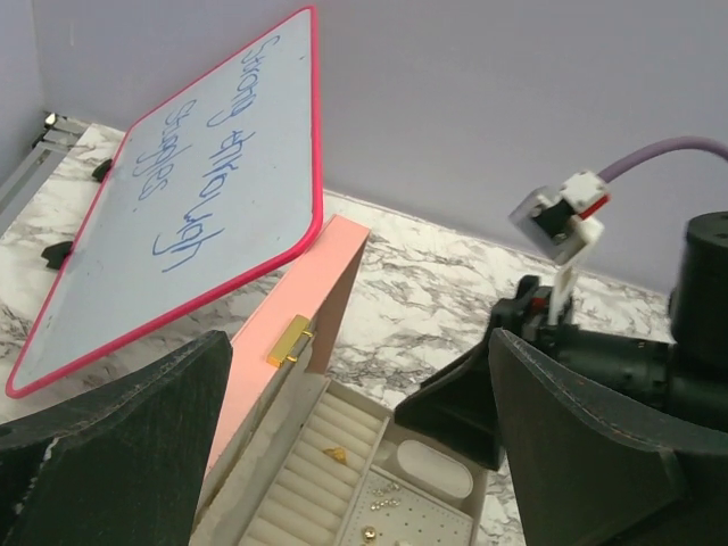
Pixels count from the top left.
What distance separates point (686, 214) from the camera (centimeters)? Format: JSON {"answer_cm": 79.7}
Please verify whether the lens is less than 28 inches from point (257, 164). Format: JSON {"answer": true}
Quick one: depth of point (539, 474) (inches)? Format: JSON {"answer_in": 4.1}
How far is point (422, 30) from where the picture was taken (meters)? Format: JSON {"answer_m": 0.596}
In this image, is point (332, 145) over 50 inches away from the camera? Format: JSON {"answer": false}
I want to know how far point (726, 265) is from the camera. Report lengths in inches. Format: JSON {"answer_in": 8.1}
